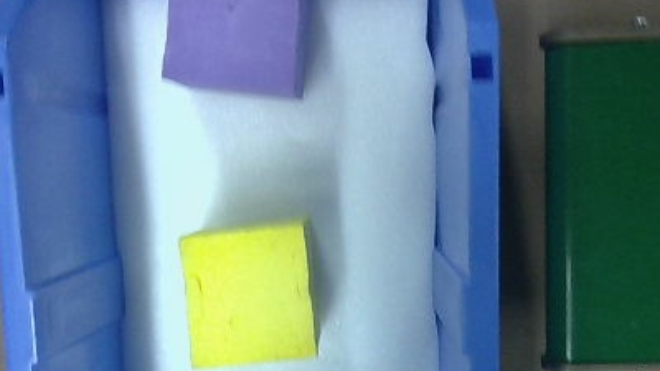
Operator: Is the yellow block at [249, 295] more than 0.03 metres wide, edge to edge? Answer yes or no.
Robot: yes
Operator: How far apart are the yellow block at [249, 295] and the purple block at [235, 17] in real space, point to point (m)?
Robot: 0.131 metres
